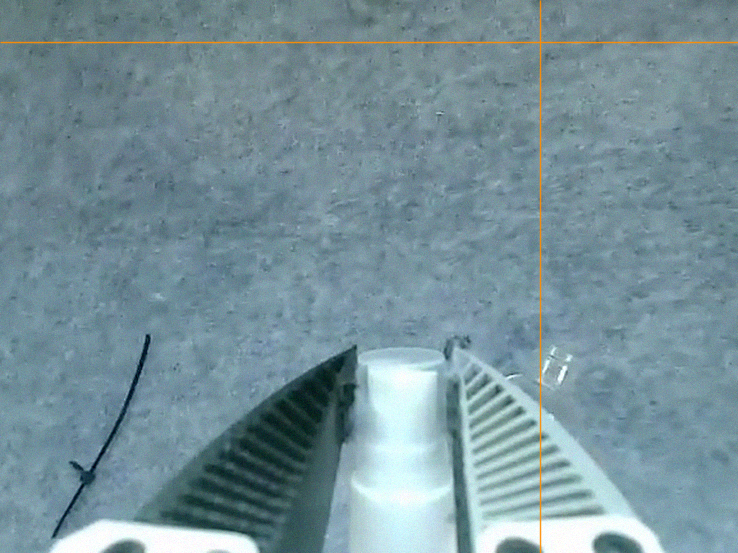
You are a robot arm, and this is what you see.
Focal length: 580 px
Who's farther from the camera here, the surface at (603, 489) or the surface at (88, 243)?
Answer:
the surface at (88, 243)
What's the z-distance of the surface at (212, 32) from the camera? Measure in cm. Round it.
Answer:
roughly 28 cm
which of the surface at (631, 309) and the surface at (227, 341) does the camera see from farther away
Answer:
the surface at (227, 341)
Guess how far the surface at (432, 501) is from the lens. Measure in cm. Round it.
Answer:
roughly 12 cm
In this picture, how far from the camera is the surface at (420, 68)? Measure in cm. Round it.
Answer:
roughly 25 cm
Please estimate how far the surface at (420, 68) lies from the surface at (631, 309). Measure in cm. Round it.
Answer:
roughly 13 cm
